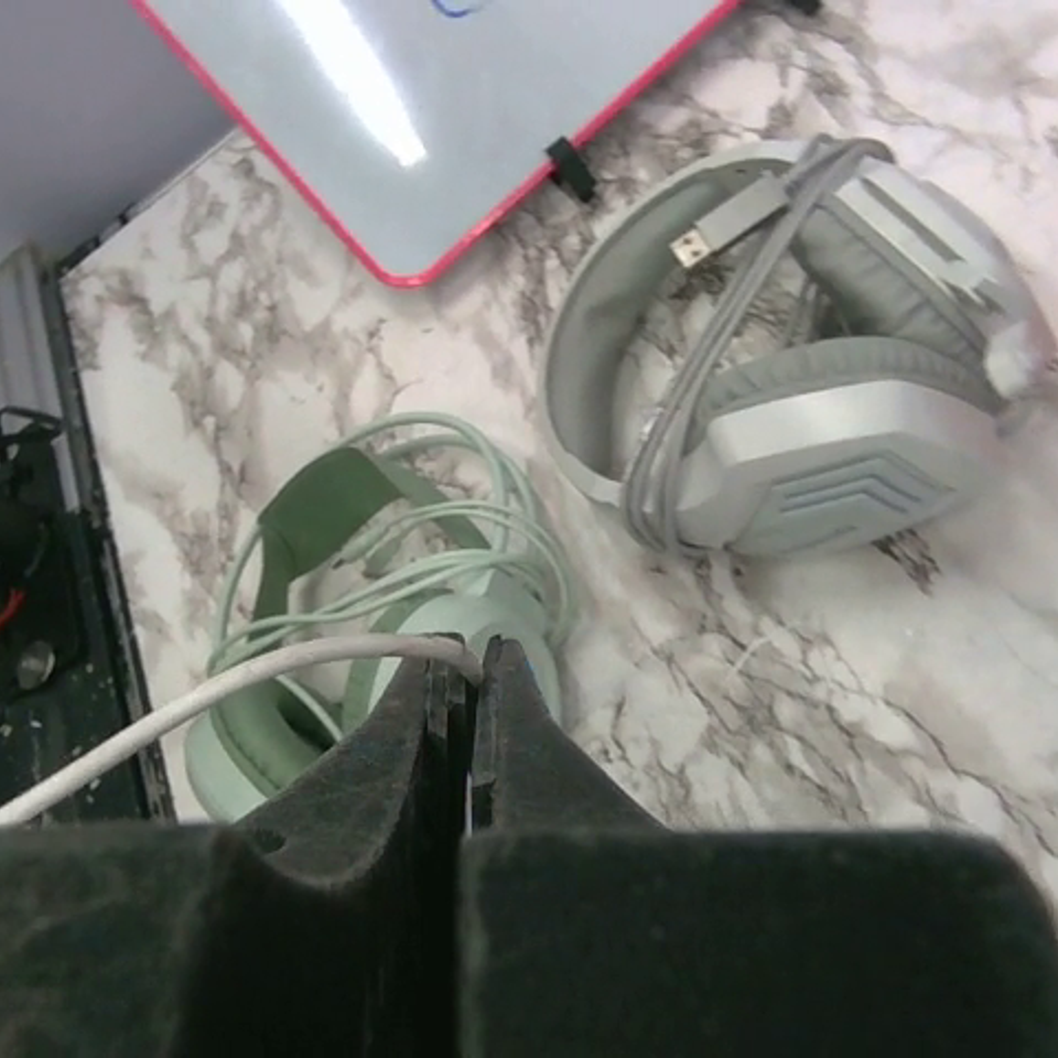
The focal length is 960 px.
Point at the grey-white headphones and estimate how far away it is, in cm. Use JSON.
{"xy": [807, 450], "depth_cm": 32.1}
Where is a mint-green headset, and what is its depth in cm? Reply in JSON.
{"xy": [483, 589], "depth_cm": 38.6}
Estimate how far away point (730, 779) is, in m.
0.388
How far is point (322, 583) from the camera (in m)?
0.517
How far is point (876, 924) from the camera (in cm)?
3.1
